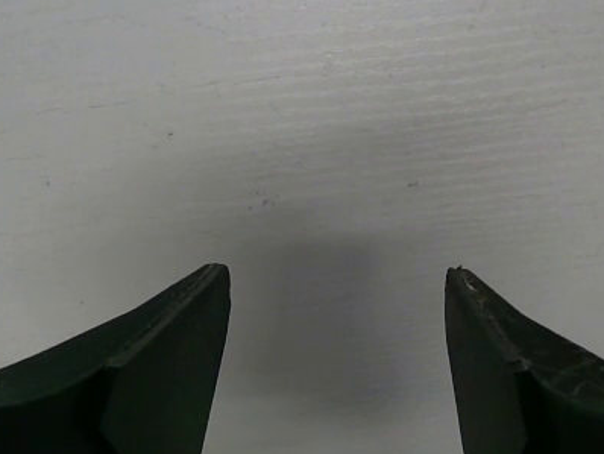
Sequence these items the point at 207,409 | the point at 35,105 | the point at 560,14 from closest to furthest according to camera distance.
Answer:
1. the point at 207,409
2. the point at 560,14
3. the point at 35,105

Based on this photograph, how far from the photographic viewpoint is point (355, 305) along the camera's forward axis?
0.237 m

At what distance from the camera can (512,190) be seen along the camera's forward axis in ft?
0.710

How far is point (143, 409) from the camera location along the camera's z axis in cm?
9.6

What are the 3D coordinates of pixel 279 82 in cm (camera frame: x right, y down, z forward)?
(-0.8, -5.1, 20.9)

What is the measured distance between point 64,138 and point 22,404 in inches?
6.82

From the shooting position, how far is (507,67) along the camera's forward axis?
202 millimetres

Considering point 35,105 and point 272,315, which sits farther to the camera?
point 272,315

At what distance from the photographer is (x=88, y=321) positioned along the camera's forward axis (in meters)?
0.247

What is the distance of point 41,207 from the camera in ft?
0.760

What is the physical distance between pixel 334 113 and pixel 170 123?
0.193ft

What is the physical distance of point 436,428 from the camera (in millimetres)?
254

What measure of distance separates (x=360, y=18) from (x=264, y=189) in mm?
70

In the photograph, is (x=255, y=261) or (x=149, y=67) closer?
(x=149, y=67)

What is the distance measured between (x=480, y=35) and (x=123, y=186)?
0.139 m

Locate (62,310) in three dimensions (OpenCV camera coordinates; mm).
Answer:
(-94, 33, 246)

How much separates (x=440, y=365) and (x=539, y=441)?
180mm

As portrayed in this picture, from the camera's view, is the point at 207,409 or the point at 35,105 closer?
the point at 207,409

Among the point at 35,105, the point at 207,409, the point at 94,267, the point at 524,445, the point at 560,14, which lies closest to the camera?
the point at 524,445

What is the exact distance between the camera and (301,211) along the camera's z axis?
0.738ft

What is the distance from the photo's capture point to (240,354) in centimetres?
24.7

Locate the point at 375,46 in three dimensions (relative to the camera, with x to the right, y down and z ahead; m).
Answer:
(0.025, -0.062, 0.203)

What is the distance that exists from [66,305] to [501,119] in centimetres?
18.3
